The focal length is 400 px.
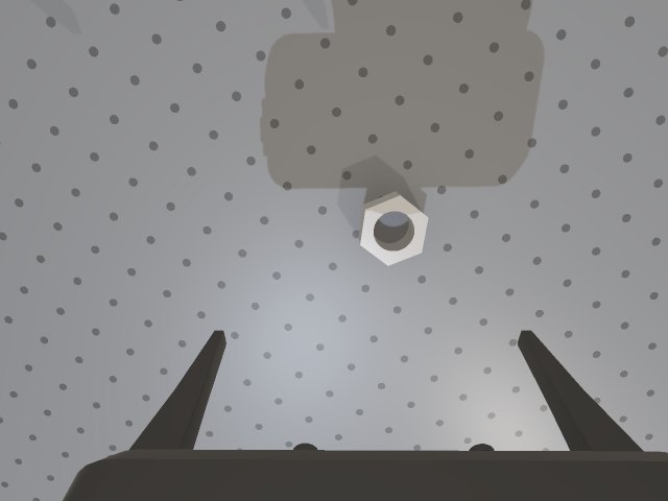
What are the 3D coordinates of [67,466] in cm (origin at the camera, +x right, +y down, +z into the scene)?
(-17.6, 14.2, 26.4)

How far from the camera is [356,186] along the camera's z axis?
0.704 feet

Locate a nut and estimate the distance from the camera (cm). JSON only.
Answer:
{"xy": [402, 245], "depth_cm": 21.1}

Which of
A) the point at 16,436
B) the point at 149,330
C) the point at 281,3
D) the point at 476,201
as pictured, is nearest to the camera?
the point at 281,3

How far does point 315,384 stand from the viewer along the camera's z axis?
24.7 centimetres

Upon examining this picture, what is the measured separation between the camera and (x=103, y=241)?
224mm

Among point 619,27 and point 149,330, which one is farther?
point 149,330

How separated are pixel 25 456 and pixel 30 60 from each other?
0.244 metres

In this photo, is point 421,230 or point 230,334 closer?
point 421,230

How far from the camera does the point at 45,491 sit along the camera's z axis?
0.885ft

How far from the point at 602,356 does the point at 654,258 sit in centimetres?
6.4

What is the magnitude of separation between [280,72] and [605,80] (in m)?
0.162

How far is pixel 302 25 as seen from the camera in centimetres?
19.4

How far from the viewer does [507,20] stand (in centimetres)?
19.3

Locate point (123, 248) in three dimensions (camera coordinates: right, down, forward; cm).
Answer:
(-11.8, -0.1, 22.5)

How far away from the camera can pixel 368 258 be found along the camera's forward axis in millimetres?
225

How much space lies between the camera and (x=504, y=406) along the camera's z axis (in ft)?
0.819

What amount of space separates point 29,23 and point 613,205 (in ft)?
1.022
